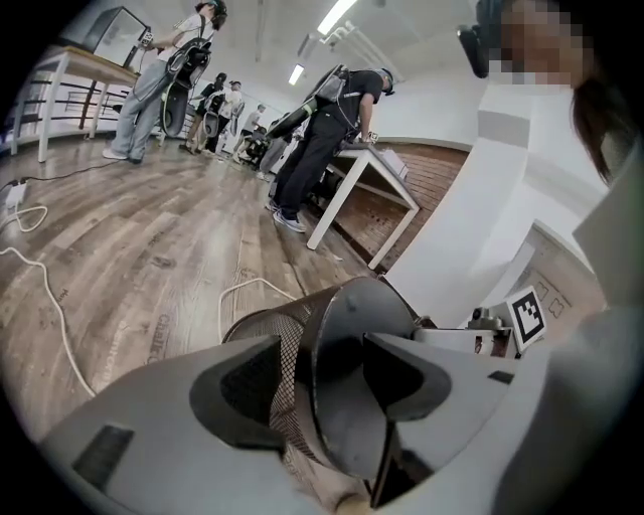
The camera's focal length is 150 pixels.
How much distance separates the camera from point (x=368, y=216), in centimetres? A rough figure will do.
about 171 cm
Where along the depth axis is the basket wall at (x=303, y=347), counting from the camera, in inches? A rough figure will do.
about 4 in
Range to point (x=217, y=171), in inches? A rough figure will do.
about 63 in
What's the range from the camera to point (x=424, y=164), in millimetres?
about 1241 mm
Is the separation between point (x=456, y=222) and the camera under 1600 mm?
yes
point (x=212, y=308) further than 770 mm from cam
no
